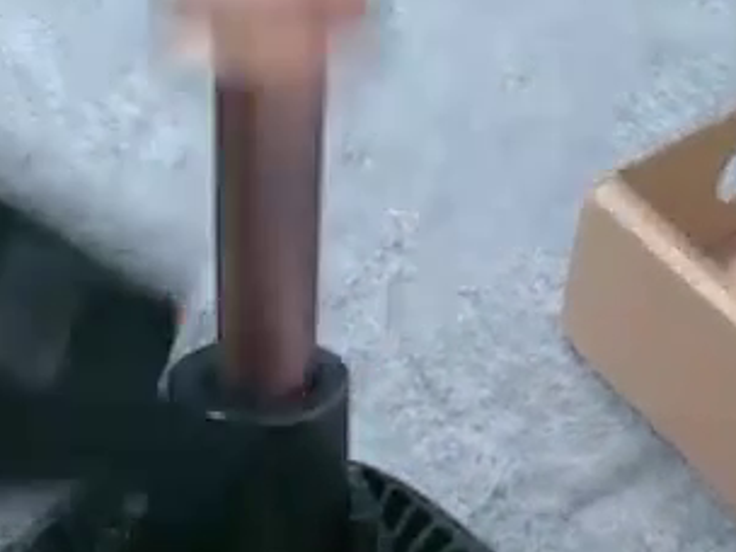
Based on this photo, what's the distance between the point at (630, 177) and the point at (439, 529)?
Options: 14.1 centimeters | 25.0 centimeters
25.0 centimeters
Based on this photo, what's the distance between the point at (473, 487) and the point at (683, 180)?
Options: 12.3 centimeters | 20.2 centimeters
12.3 centimeters
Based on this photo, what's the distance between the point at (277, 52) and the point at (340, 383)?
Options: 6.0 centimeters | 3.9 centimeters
3.9 centimeters
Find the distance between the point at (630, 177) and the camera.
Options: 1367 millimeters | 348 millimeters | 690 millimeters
348 millimeters
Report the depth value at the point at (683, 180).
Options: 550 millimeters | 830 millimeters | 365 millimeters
365 millimeters
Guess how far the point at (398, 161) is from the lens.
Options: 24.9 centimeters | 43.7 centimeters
43.7 centimeters
